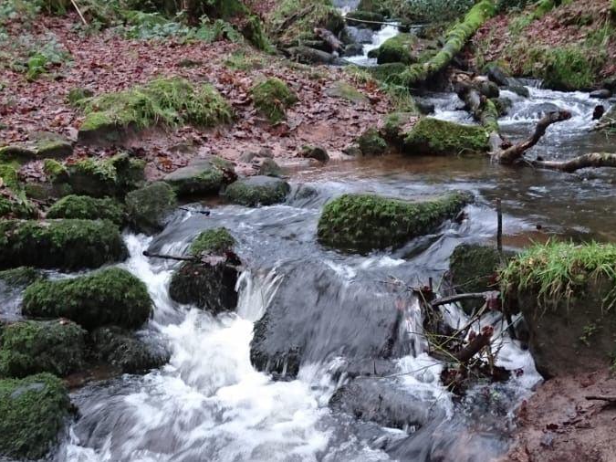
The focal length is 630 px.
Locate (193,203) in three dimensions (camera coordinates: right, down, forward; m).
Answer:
(-1.42, -0.35, 7.85)

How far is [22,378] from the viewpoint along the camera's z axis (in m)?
4.58

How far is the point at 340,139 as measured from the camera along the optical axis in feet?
34.8

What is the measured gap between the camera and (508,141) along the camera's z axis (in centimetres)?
949

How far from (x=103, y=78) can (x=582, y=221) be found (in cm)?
832

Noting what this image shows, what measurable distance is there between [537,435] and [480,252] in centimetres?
173

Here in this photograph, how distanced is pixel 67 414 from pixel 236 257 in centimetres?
228

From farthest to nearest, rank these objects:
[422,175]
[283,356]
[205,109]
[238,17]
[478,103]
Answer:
[238,17] → [478,103] → [205,109] → [422,175] → [283,356]

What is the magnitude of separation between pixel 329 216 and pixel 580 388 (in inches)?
124

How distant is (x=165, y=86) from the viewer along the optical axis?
1028cm

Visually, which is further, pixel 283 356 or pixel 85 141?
pixel 85 141

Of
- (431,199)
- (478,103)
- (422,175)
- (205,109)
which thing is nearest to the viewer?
(431,199)

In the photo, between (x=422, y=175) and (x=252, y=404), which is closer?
(x=252, y=404)

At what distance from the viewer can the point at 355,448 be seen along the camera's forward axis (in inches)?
160

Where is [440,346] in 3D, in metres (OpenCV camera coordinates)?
(0.93, 0.81, 4.47)

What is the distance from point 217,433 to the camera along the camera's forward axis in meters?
4.39

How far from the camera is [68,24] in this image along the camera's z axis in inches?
586

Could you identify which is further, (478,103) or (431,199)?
(478,103)

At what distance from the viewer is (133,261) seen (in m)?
6.60

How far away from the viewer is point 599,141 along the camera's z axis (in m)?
10.1

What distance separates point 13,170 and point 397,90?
26.7 ft

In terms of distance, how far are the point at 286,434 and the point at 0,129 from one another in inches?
256

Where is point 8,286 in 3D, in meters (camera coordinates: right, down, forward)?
(-2.73, 0.50, 5.68)
